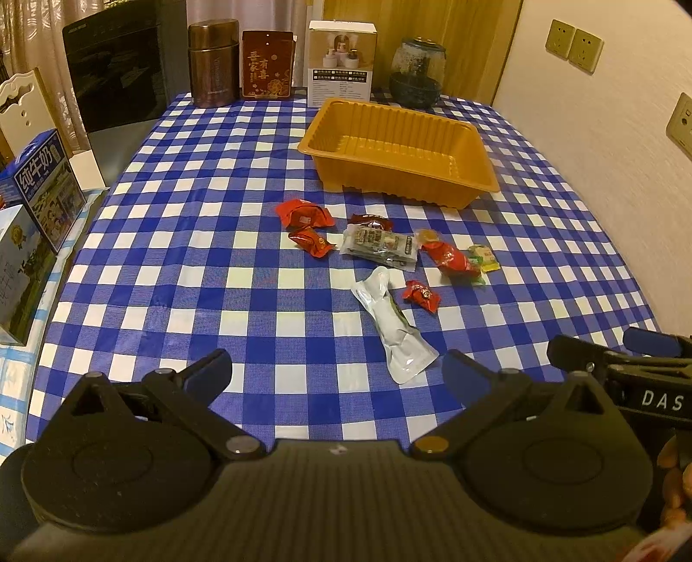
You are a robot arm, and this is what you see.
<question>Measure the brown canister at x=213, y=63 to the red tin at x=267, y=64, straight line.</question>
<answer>about 117 mm</answer>
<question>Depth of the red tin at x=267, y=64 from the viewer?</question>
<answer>about 571 mm</answer>
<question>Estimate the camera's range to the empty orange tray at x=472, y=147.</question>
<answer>about 480 mm</answer>
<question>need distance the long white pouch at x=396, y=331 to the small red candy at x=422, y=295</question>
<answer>about 57 mm</answer>
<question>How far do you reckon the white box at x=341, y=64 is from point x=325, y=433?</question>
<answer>about 643 mm</answer>
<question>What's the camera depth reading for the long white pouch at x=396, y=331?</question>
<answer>about 290 mm</answer>
